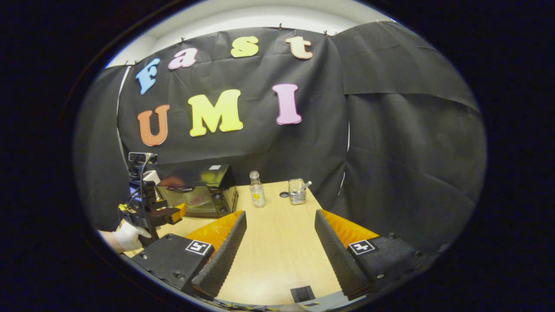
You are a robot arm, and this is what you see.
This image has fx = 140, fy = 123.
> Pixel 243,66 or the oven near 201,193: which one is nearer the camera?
the oven near 201,193
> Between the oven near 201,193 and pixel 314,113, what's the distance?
roughly 0.820 m
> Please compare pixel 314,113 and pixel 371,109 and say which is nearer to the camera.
pixel 371,109
